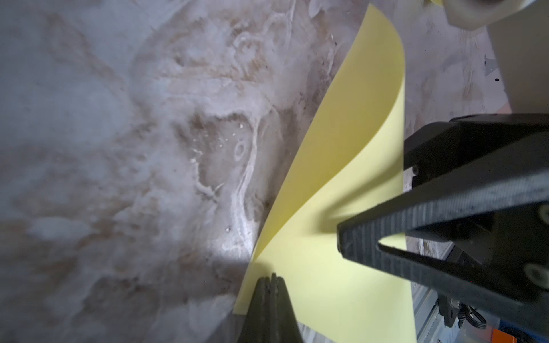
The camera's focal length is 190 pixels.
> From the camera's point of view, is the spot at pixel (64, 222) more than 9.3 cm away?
No.
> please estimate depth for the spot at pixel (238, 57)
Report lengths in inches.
3.5 in.
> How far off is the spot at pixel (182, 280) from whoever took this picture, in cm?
7.6 cm.
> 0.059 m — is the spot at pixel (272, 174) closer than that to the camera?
No.
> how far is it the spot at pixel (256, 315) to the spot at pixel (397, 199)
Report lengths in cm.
6.8 cm.
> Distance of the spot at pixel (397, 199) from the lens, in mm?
77 mm.
